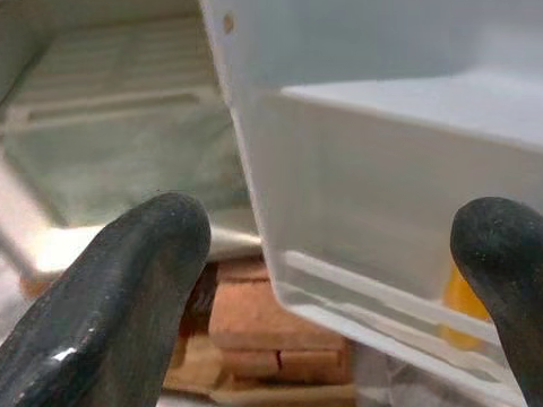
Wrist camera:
[INFO] the yellow bottle at (466, 311) distance from viewpoint (cm): 49
[INFO] Distance (the yellow bottle at (466, 311), the point at (334, 358)) (cm): 34
[INFO] the point at (154, 268) depth (from camera) (cm): 8
[INFO] estimated 3D distance, the point at (55, 43) to the point at (291, 11) (cm): 63
